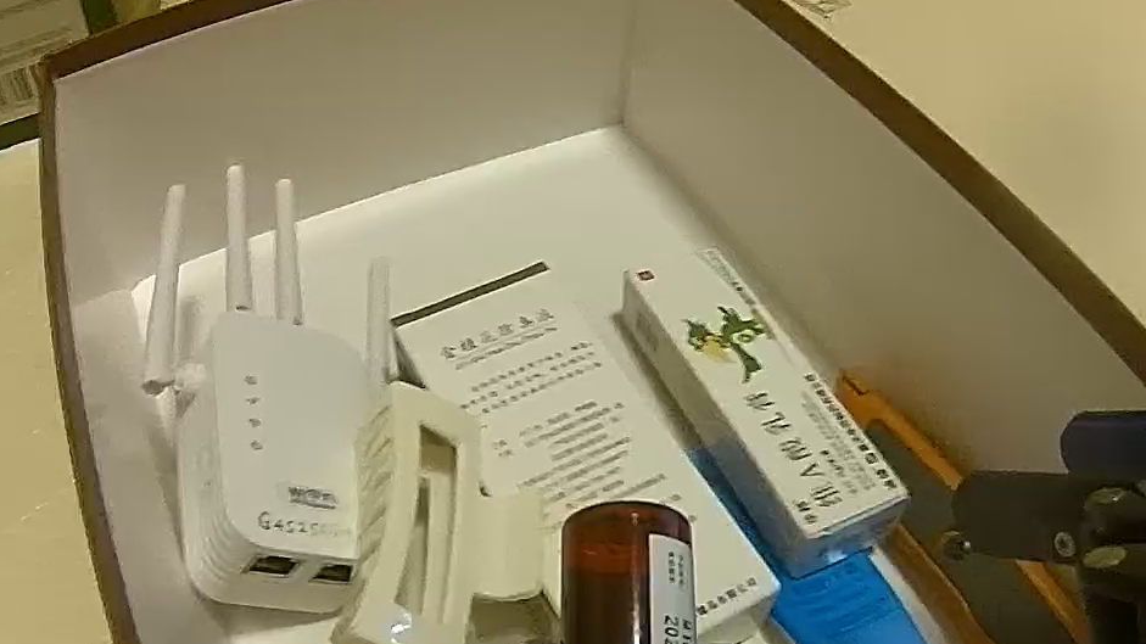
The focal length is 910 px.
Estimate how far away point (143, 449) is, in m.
0.233
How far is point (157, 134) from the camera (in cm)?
29.0
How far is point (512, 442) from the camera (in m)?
0.267
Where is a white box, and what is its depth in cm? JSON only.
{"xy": [811, 479], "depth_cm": 27.2}
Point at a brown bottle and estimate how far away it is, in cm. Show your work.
Location: (629, 555)
Opposite edges: (563, 638), (696, 637)
Size in pixels = sqrt((696 - 563)**2 + (638 - 637)**2) = 133 px
Physical size ~ 2.1 cm
Distance = focal length * physical size / size in pixels = 910 * 2.1 / 133 = 14.4 cm
